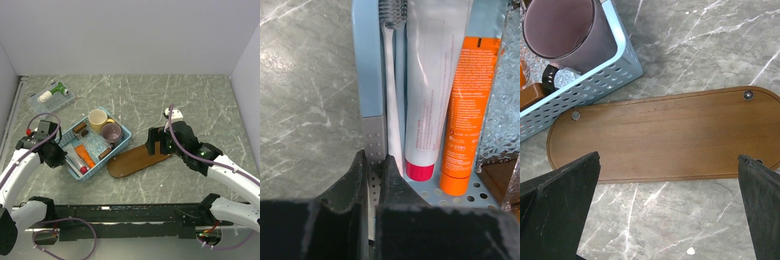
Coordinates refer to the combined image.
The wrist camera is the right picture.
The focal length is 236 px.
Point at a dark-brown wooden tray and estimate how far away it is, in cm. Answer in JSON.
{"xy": [675, 124], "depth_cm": 28.1}
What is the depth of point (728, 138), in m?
0.26
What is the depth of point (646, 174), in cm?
28.2
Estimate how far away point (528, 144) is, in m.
0.35
